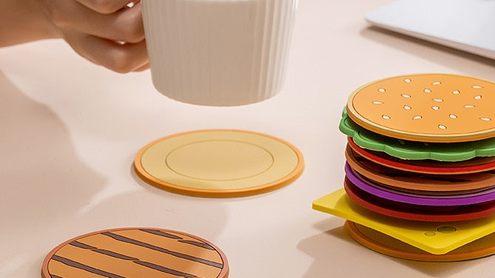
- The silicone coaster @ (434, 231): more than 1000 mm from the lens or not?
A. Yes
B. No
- B. No
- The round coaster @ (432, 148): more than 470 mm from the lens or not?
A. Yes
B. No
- A. Yes
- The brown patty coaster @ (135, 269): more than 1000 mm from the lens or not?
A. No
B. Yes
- A. No
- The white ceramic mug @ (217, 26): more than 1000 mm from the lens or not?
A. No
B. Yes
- A. No
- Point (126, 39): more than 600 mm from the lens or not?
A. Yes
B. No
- A. Yes
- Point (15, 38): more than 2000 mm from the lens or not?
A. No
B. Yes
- A. No
